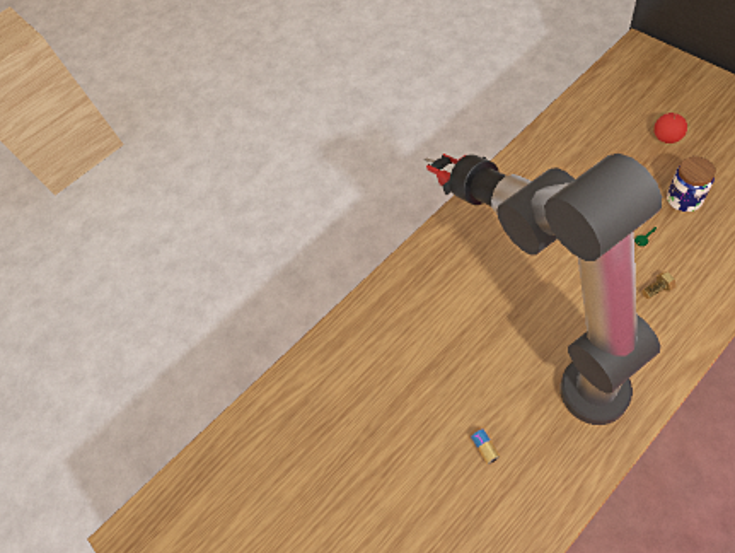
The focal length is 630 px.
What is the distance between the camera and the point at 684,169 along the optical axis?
1.14 m

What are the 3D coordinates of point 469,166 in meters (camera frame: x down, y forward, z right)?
(-0.169, 0.948, 0.157)

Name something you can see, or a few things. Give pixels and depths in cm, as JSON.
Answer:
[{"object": "jar", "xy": [691, 183], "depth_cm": 113.6}]

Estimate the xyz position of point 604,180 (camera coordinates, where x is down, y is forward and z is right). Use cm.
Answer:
(-10.5, 67.1, 25.8)

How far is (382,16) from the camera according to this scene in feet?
8.32

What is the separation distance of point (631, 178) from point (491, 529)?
2.018 feet

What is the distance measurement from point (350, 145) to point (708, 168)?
4.335 feet

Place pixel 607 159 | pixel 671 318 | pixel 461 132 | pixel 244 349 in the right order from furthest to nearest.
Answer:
pixel 461 132 > pixel 244 349 > pixel 671 318 > pixel 607 159

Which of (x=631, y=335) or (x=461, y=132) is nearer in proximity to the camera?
(x=631, y=335)

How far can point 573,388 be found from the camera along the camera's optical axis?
105.5cm

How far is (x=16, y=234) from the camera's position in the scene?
7.489ft

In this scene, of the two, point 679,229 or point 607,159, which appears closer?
point 607,159

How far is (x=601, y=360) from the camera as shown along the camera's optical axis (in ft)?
2.83

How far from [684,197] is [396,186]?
1.08m

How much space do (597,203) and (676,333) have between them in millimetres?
565

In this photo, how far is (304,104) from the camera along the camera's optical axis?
7.753 ft

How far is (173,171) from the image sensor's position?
2.31 m

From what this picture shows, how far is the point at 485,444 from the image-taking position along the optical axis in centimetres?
104.5
